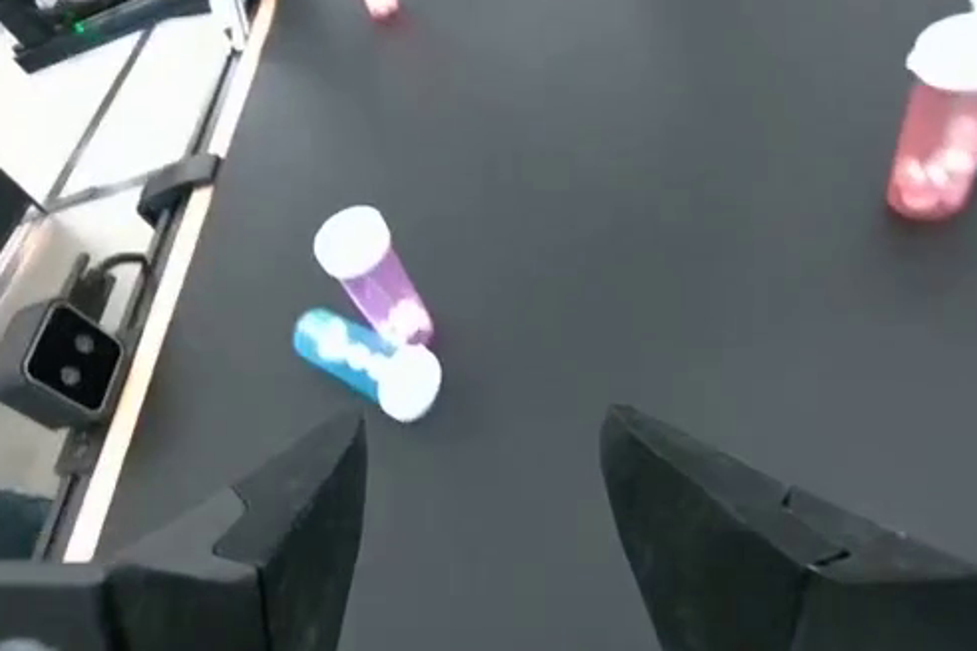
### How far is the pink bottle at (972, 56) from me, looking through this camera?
about 175 mm

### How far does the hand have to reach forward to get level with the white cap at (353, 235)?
about 126 mm

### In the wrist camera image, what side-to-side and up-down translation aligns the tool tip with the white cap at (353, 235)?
35 mm left, 4 mm up

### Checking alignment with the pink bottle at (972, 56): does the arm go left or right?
right

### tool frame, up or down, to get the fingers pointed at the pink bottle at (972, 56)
up

